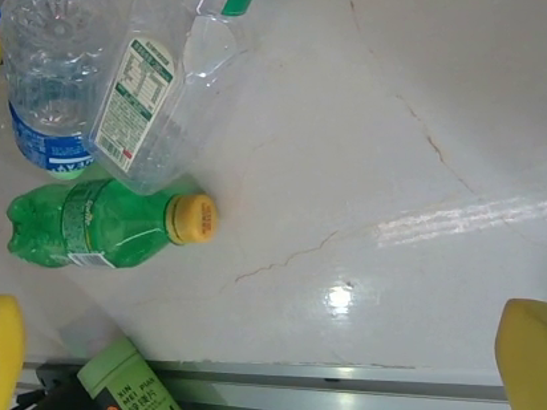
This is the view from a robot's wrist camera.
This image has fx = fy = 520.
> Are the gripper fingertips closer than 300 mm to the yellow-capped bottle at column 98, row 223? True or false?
True
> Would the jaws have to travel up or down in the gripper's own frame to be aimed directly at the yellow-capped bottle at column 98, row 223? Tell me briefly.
Go down.
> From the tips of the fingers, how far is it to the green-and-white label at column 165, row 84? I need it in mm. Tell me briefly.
About 171 mm.
